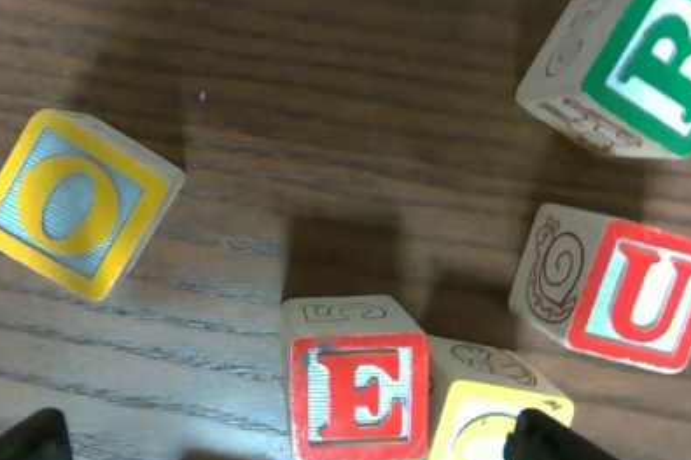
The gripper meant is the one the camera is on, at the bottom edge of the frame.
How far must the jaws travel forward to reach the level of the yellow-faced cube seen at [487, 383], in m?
Around 0.026 m to go.

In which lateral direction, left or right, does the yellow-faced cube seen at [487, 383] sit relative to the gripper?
right

